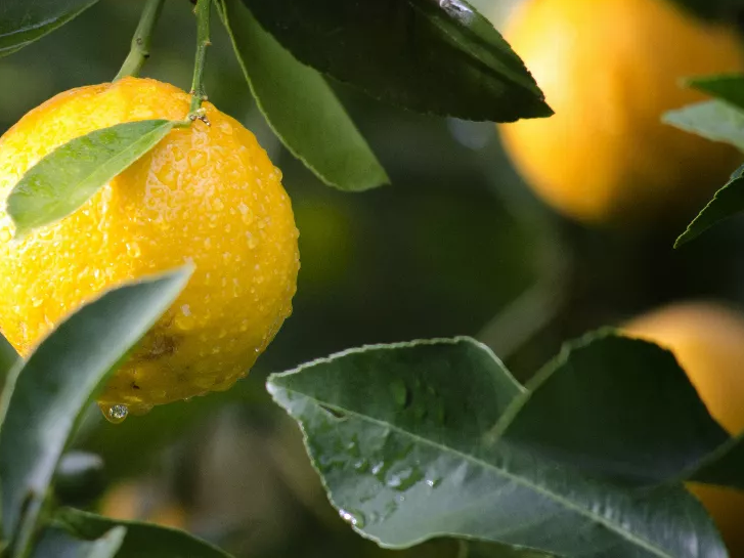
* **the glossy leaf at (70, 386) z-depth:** 366mm
